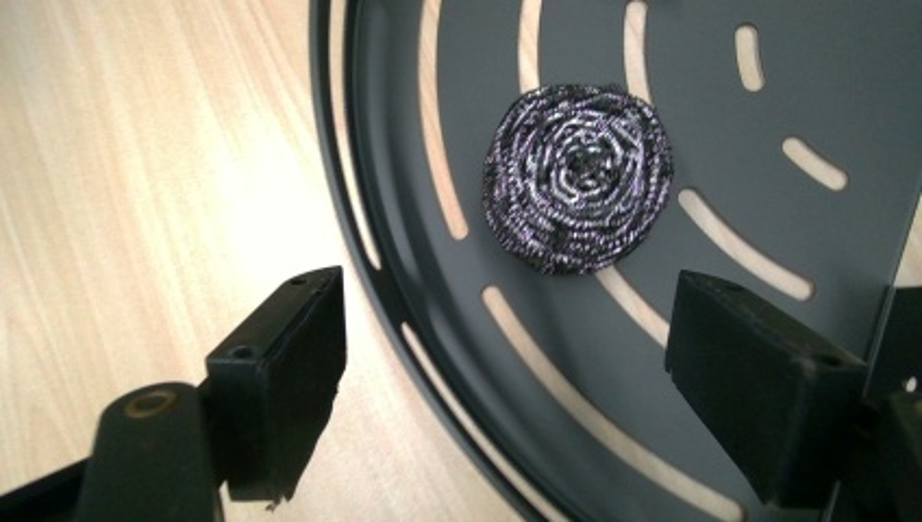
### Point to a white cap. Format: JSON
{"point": null}

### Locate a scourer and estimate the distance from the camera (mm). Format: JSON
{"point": [577, 177], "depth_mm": 139}

